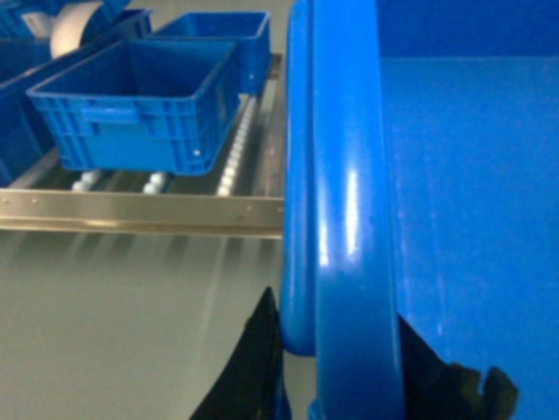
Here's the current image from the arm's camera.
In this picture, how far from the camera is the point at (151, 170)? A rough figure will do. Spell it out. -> seventy-two centimetres
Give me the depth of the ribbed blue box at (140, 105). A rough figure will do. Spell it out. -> sixty-one centimetres
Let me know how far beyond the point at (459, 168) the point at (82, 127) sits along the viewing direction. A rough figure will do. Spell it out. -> forty-one centimetres
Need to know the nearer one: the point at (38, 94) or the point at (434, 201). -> the point at (434, 201)
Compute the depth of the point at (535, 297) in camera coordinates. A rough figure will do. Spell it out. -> twenty-two centimetres
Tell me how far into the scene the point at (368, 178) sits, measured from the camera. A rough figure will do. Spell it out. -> seven centimetres
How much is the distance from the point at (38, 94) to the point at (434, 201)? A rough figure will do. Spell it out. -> sixty-nine centimetres
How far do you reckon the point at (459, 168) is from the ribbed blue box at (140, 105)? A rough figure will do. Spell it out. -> fifty-five centimetres
